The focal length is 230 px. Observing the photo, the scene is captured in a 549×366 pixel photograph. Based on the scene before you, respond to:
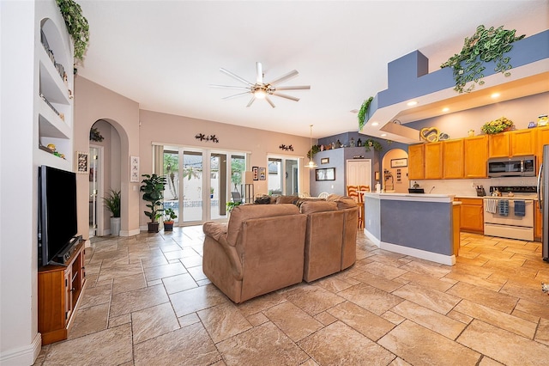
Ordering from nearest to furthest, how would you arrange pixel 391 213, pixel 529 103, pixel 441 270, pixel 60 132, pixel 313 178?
1. pixel 60 132
2. pixel 441 270
3. pixel 391 213
4. pixel 529 103
5. pixel 313 178

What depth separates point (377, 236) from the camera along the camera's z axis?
4.62m

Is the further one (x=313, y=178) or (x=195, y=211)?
(x=313, y=178)

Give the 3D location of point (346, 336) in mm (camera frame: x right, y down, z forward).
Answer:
(576, 1231, 1858)

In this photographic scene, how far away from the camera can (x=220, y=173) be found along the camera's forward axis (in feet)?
24.6

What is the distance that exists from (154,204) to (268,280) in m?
4.46

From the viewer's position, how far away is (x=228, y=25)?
276 cm

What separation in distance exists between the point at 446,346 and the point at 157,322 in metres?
2.36

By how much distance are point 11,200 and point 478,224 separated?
766cm

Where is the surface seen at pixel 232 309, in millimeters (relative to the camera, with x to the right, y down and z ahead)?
(-407, 1237, 2260)

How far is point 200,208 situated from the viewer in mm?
7066

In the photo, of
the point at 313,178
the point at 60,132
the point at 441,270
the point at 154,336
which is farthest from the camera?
the point at 313,178

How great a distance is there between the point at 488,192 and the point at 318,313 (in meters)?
5.99

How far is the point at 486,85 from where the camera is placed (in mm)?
2959

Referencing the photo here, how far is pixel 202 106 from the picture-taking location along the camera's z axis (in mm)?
5797

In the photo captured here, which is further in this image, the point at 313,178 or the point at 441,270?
the point at 313,178

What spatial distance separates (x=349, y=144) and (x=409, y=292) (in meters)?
6.59

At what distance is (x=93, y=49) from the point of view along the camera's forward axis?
331 cm

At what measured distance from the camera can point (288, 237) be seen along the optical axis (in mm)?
2566

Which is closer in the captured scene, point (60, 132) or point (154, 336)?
point (154, 336)

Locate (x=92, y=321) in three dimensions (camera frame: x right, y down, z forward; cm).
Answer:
(-163, 124, 206)

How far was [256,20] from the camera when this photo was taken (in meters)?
2.67

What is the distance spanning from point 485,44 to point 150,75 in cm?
488
